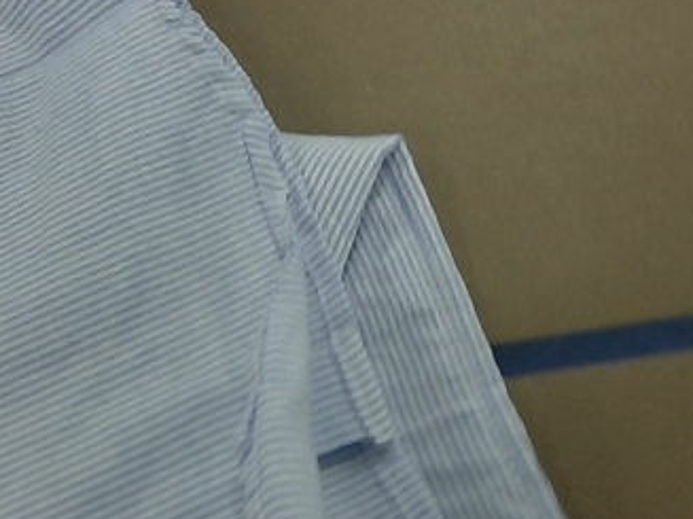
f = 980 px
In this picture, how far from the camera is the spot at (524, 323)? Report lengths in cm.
26.6

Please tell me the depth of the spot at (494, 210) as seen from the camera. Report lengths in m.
0.276

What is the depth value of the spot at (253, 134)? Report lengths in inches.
10.8

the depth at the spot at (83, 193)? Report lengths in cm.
27.6

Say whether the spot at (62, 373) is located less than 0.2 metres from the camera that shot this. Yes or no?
no

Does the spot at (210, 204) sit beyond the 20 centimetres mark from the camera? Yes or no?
yes

